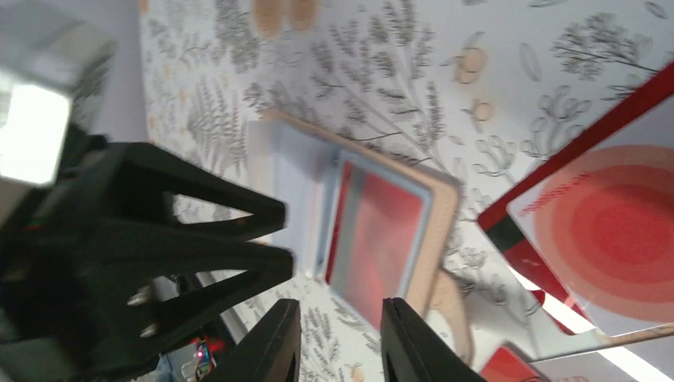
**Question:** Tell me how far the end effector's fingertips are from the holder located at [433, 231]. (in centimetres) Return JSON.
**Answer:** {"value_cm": 8.1}

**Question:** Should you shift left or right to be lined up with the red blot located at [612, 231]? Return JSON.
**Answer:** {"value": "right"}

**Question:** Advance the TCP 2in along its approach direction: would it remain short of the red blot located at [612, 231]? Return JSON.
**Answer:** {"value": false}

